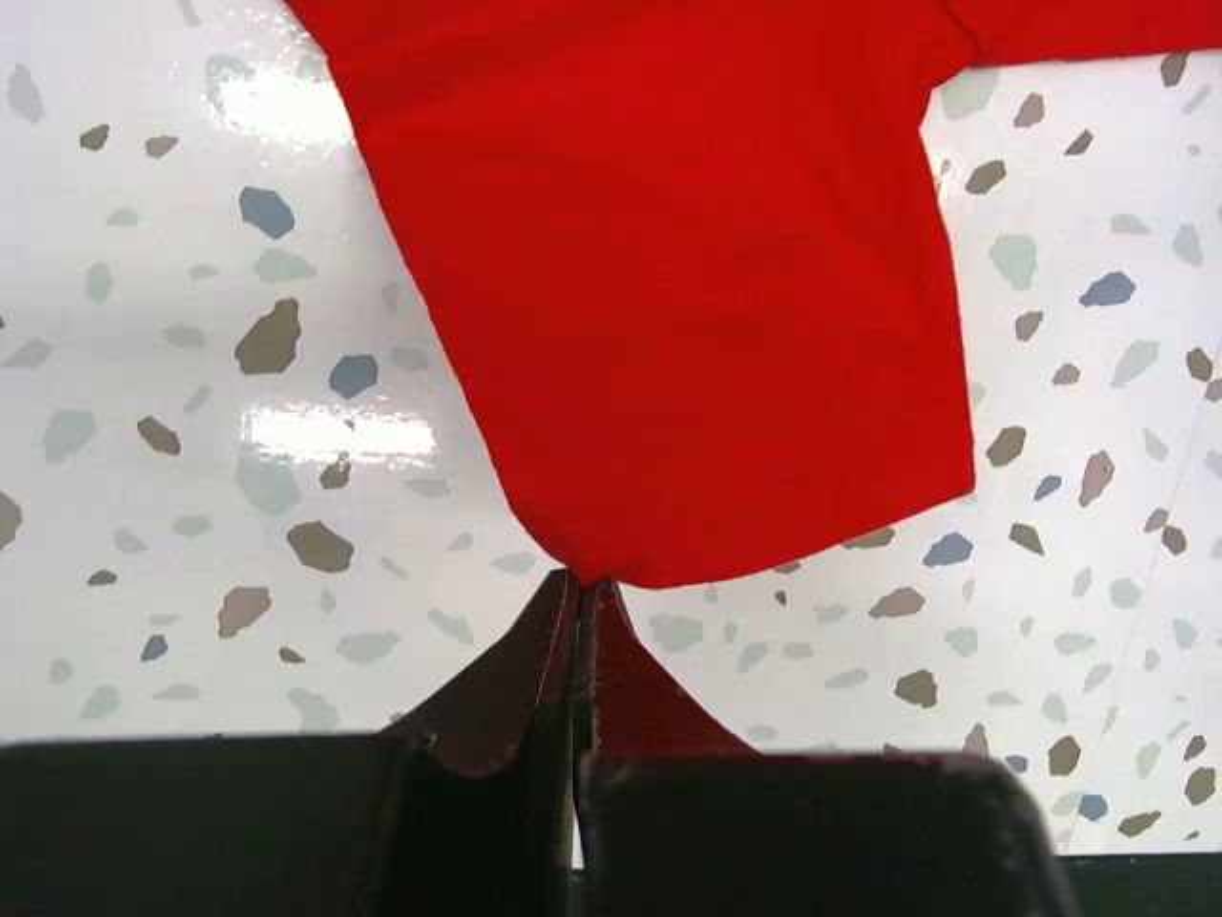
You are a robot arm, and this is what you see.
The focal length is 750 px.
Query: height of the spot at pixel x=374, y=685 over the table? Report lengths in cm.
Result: 0.0 centimeters
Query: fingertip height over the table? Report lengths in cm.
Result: 9.8 centimeters
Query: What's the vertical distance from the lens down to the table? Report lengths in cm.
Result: 23.3 centimeters
